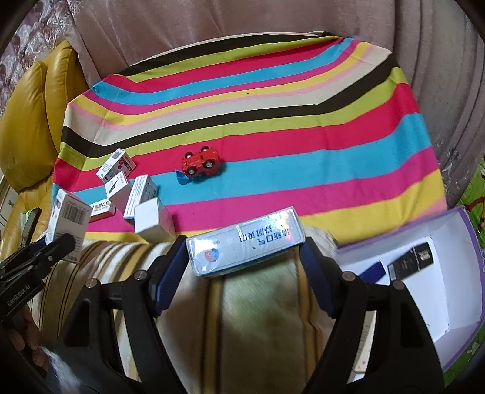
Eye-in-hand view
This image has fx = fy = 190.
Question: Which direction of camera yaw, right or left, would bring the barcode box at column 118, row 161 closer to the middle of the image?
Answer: left

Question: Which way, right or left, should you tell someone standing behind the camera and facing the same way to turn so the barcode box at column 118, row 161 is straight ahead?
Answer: left

